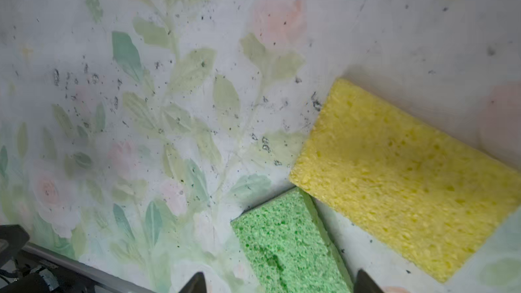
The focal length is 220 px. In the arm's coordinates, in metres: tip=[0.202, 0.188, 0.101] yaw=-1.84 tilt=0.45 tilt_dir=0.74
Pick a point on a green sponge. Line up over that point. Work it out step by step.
Green sponge: at (295, 263)
Where the gripper would land: (316, 206)
Offset right in the image ≈ -0.014 m
Offset up in the image ≈ -0.043 m
Image right, in the arm's axes = (cos(yaw), sin(yaw)) = (cos(-1.84), sin(-1.84)) = (-0.266, -0.964)
Image up, in the arm's axes = (-sin(yaw), cos(yaw)) = (0.964, -0.266)
Move = offset right × image right + offset up × image up = -0.014 × (-0.266, -0.964) + (-0.043) × (0.964, -0.266) = (-0.038, 0.025) m
Target = tip + move = (0.202, 0.188) + (-0.038, 0.025) = (0.164, 0.213) m
Distance to move = √((-0.038)² + 0.025²) = 0.045 m
Lined up already (within 0.02 m)? 0.045 ≥ 0.02, so no
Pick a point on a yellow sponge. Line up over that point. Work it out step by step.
Yellow sponge: at (404, 174)
Where the gripper would land: (316, 206)
Offset right in the image ≈ 0.054 m
Offset up in the image ≈ 0.030 m
Image right, in the arm's axes = (cos(yaw), sin(yaw)) = (cos(-1.84), sin(-1.84)) = (-0.266, -0.964)
Image up, in the arm's axes = (-sin(yaw), cos(yaw)) = (0.964, -0.266)
Move = offset right × image right + offset up × image up = 0.054 × (-0.266, -0.964) + 0.030 × (0.964, -0.266) = (0.015, -0.060) m
Target = tip + move = (0.202, 0.188) + (0.015, -0.060) = (0.217, 0.128) m
Distance to move = √(0.015² + (-0.060)²) = 0.062 m
Lined up already (within 0.02 m)? 0.062 ≥ 0.02, so no
